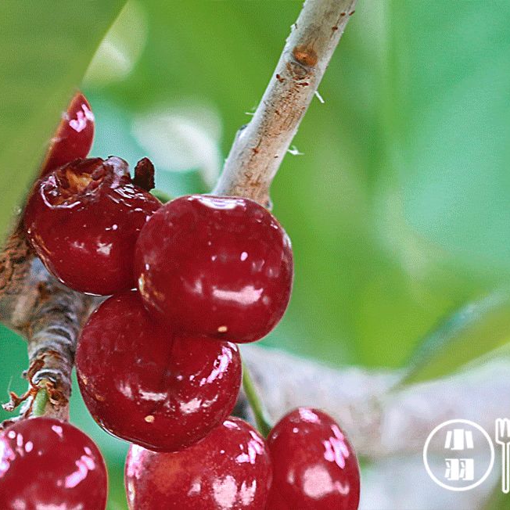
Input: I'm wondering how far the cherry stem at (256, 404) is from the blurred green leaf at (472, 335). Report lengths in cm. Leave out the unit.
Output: 8.1
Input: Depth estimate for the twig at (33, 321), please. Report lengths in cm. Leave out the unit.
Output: 18.2
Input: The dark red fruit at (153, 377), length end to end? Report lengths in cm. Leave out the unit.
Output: 2.2
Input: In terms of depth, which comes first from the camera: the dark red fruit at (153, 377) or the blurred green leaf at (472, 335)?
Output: dark red fruit
